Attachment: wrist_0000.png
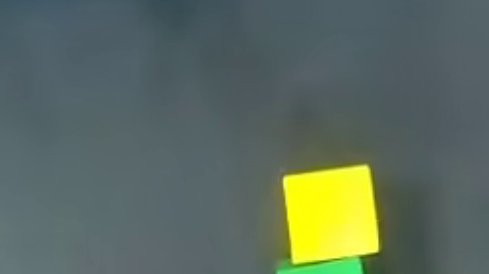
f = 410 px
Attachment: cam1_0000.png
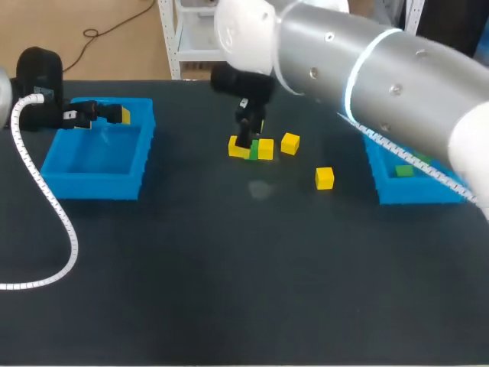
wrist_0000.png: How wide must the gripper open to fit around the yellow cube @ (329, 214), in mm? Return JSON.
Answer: {"result_mm": 29}
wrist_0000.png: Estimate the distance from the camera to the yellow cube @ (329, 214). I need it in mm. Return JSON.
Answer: {"result_mm": 129}
